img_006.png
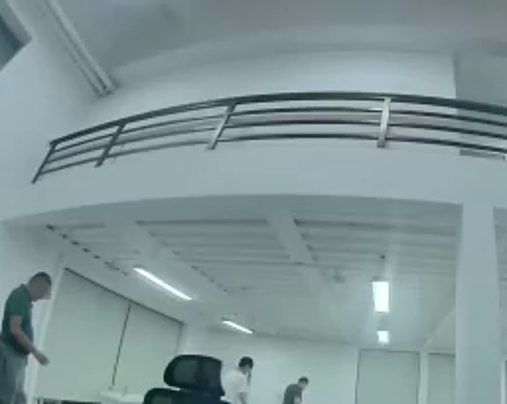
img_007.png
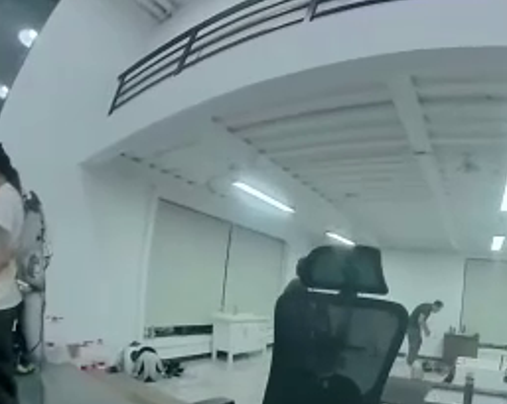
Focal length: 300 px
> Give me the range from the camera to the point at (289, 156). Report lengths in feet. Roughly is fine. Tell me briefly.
12 feet.
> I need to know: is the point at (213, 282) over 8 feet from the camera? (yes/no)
yes
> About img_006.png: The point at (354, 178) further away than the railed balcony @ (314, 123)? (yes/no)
no
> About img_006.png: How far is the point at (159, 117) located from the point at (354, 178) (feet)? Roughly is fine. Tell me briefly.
~8 feet
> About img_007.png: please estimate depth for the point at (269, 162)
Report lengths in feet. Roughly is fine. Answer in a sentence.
I'd estimate 13 feet.
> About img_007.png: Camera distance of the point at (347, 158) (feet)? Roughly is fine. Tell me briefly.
Roughly 11 feet.
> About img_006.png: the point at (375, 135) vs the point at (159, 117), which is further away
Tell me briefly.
Looks like the point at (159, 117).
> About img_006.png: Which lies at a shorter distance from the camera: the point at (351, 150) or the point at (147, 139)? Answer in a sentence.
It's the point at (351, 150).
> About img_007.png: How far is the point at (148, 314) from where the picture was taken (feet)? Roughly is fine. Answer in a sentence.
It's about 15 feet away.
